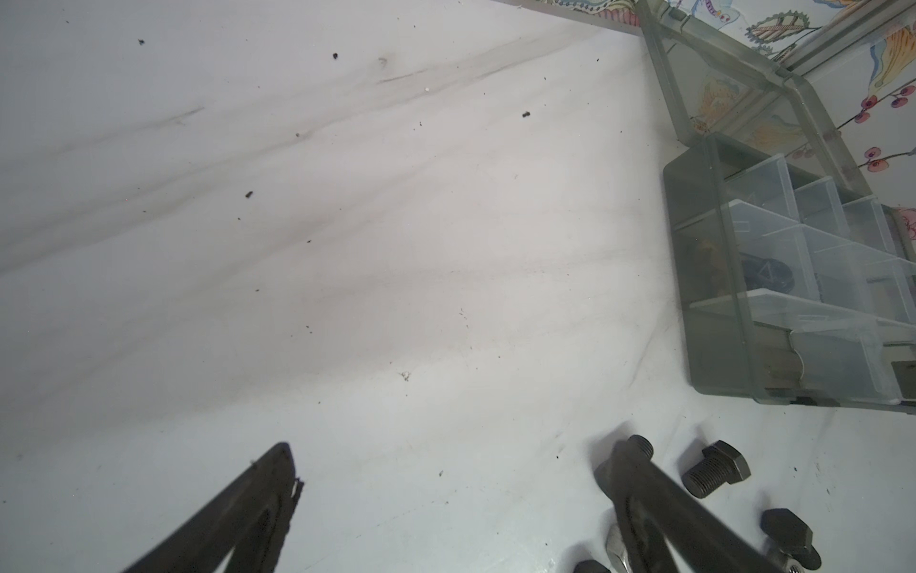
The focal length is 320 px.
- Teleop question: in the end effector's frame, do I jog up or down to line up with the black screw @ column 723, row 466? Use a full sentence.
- In the gripper's own frame, the vertical direction toward the black screw @ column 723, row 466 is down.
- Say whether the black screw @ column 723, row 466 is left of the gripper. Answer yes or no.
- No
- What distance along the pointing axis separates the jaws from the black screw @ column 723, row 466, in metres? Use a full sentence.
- The fingertips would draw level with the black screw @ column 723, row 466 after a forward move of 0.078 metres.
